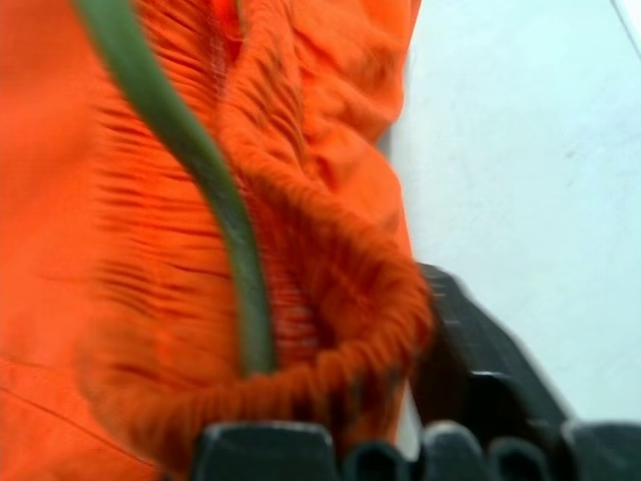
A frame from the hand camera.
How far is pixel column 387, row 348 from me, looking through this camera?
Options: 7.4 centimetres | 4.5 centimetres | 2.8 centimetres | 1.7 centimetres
7.4 centimetres

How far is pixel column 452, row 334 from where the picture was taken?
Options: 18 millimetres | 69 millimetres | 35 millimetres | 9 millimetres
69 millimetres

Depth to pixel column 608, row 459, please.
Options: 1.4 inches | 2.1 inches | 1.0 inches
2.1 inches

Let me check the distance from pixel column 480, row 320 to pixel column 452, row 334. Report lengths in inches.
0.3 inches.

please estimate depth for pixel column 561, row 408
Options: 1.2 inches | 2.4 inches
2.4 inches

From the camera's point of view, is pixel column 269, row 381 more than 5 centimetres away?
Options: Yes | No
Yes

